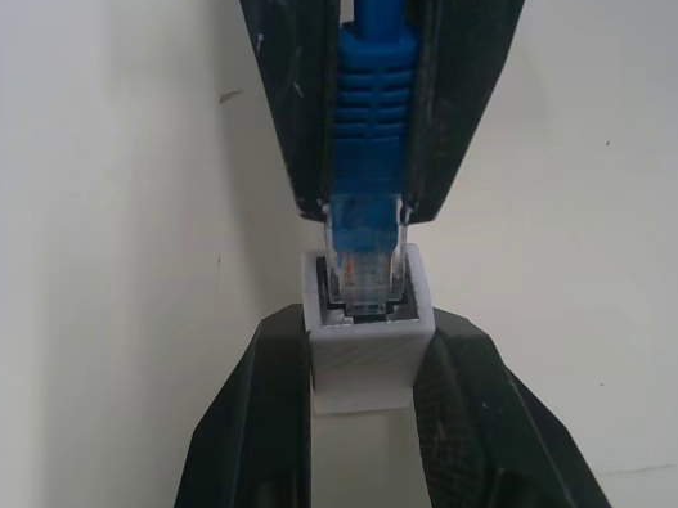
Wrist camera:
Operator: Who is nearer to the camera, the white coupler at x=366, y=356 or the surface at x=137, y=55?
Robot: white coupler at x=366, y=356
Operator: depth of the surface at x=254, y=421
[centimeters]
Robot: 6.4
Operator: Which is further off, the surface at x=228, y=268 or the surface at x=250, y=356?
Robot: surface at x=228, y=268
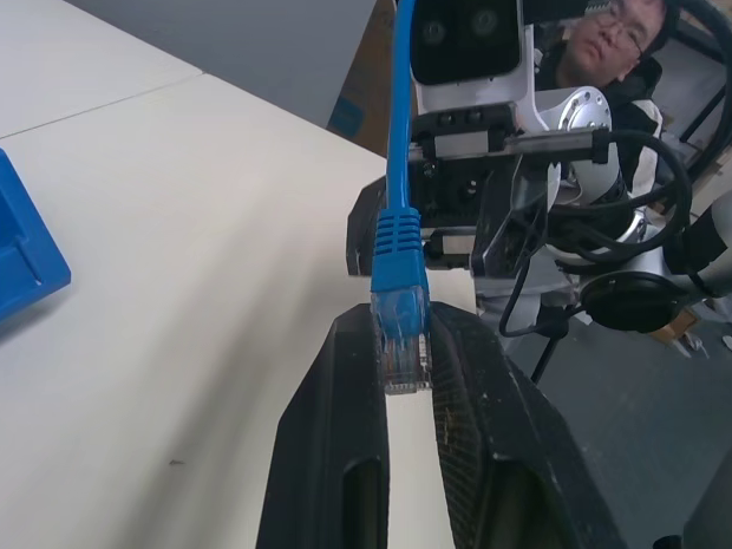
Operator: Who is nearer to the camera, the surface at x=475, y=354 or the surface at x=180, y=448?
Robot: surface at x=475, y=354
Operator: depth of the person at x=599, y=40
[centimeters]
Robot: 95.4
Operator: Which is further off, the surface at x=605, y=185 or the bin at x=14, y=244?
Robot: surface at x=605, y=185
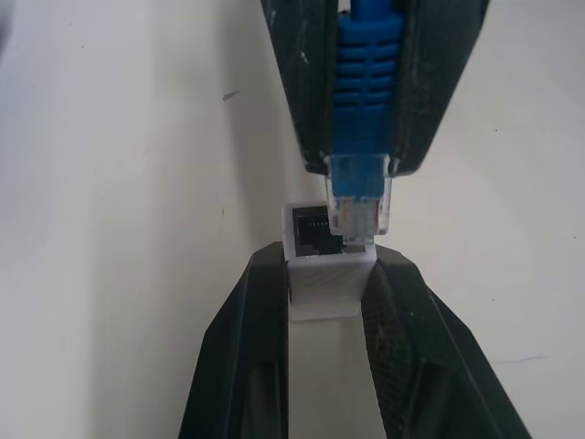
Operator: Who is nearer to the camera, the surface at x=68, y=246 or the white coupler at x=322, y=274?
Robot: white coupler at x=322, y=274
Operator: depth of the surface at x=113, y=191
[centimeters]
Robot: 12.8
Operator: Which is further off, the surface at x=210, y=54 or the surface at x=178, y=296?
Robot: surface at x=210, y=54
